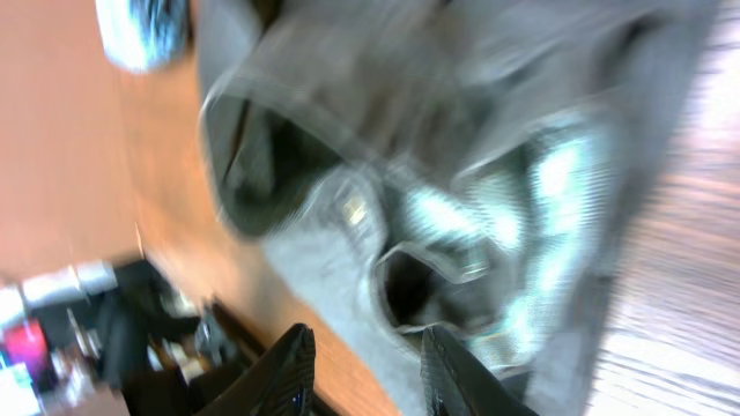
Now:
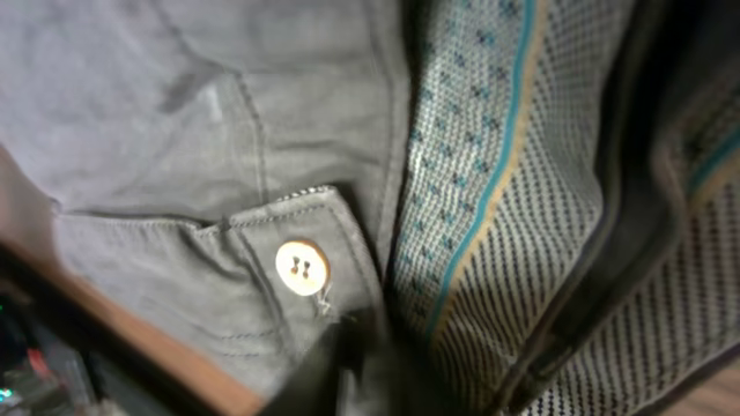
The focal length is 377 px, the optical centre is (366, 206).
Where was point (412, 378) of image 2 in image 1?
on the gripper
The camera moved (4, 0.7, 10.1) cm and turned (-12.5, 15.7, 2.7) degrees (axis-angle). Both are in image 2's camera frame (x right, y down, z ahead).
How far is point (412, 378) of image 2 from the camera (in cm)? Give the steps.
Same point in image 1: it moves with the camera, so can't triangulate
Estimated depth ≈ 6.4 cm
